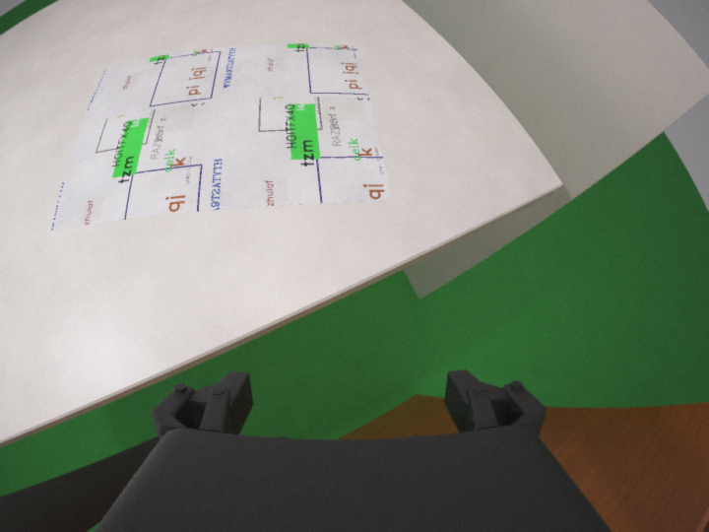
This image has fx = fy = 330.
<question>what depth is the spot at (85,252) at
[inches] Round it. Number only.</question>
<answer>8</answer>
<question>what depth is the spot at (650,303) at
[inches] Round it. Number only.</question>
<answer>59</answer>
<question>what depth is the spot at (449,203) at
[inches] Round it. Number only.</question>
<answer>11</answer>
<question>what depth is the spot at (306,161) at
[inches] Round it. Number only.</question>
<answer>10</answer>
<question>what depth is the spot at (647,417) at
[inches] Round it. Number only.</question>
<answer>11</answer>
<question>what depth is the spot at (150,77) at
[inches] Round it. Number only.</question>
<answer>10</answer>
